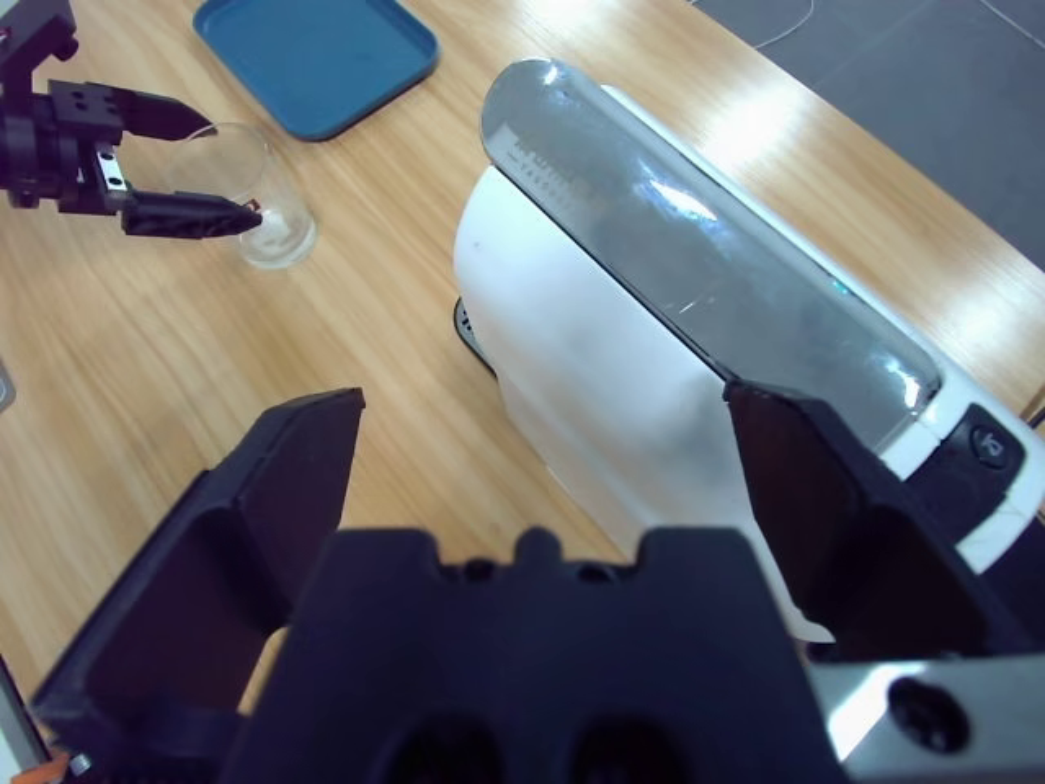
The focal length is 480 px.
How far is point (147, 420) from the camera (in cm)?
36.5
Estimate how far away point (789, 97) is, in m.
0.44
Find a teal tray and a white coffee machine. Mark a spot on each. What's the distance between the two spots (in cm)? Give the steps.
Teal tray: at (319, 57), depth ≈ 45.7 cm
White coffee machine: at (653, 374), depth ≈ 15.1 cm
Gap in the image plane ≈ 40.9 cm
Depth gap = 45.7 - 15.1 = 30.6 cm
Total distance = √(gap in the image plane² + depth gap²) = √(40.9² + 30.6²) = 51.1 cm
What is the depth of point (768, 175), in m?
0.42
